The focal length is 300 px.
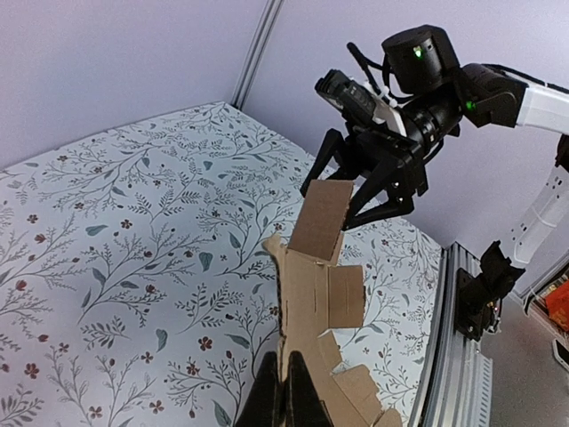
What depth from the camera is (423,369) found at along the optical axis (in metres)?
0.394

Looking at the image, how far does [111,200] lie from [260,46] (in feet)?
1.937

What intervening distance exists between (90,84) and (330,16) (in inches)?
22.48

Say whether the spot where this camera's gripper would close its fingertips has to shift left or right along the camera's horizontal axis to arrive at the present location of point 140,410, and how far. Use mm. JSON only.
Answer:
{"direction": "left", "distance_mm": 137}

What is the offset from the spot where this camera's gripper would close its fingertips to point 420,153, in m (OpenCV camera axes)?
(0.129, -0.104, 0.166)

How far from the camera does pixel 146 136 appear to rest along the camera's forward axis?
55.9 cm

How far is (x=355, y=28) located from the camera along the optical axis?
2.075ft

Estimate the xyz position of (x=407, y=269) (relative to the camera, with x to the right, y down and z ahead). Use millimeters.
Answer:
(247, 120, 553)

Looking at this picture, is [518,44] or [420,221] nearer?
[518,44]

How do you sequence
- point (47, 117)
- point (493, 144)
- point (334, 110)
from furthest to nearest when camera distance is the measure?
1. point (334, 110)
2. point (493, 144)
3. point (47, 117)

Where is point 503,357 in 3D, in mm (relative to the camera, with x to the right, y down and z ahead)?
(453, 303, 453)

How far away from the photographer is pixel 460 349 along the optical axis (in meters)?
0.436

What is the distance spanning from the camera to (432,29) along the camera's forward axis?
253 mm

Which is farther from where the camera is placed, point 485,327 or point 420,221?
point 420,221

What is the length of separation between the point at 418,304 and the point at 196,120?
2.023 feet

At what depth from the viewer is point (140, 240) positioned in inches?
14.93

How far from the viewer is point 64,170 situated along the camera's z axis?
40.8 cm

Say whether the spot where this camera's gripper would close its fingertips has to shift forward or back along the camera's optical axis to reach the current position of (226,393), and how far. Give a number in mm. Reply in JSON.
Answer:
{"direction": "back", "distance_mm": 26}

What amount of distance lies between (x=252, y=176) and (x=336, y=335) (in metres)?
0.340

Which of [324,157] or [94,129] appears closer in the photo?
[324,157]

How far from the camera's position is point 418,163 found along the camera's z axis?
263 mm

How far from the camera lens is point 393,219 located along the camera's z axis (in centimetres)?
67.8

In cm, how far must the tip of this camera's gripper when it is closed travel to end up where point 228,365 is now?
25.0

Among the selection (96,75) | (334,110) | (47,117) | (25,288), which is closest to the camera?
(25,288)

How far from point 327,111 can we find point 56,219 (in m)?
0.657

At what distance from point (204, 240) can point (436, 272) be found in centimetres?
47.8

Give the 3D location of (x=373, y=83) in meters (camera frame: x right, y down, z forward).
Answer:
(0.079, -0.108, 0.237)
